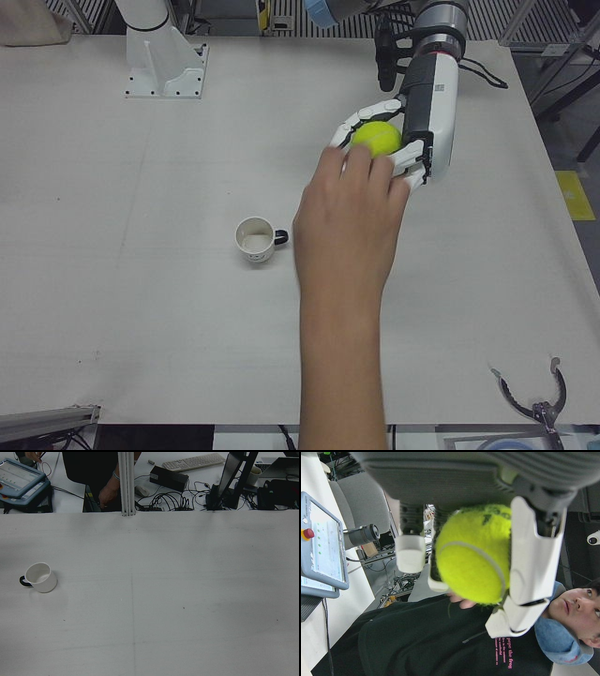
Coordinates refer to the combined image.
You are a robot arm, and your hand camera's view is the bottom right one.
Depth estimate for the ball at x=474, y=557, please. [millimetres]
Around 98mm.
Depth estimate for the spot at x=328, y=558, please. [millimetres]
Around 625mm.
Depth estimate for the spot at x=375, y=466, please. [millimetres]
Around 77mm.
Depth estimate for the spot at x=483, y=472, please. [millimetres]
Around 76mm.
Depth estimate for the spot at x=450, y=547, please. [millimetres]
Around 101mm.
Depth estimate for the spot at x=464, y=542, please. [millimetres]
Around 97mm.
Compute the depth of the spot at x=478, y=575 in camera coordinates. [millimetres]
103mm from the camera.
